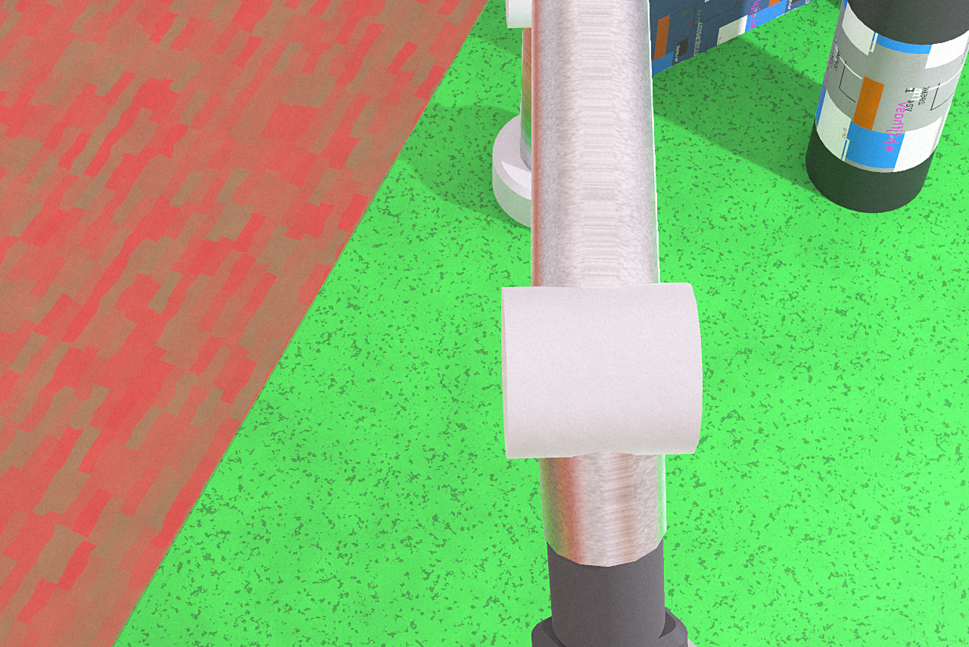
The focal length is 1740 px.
| farther of the point at column 581, row 645 and the point at column 897, row 156 | the point at column 897, row 156 |
| the point at column 936, row 89 depth (from camera) | 39 inches |
| depth reading for the point at column 667, row 22 | 44 inches |
| dist the point at column 897, row 156 to the point at column 116, row 111 | 57 inches |
| range to the point at column 696, row 370 | 23 inches |
| the point at column 873, row 482 depth | 38 inches |
| lens-to-point at column 116, row 111 distance | 90 inches |
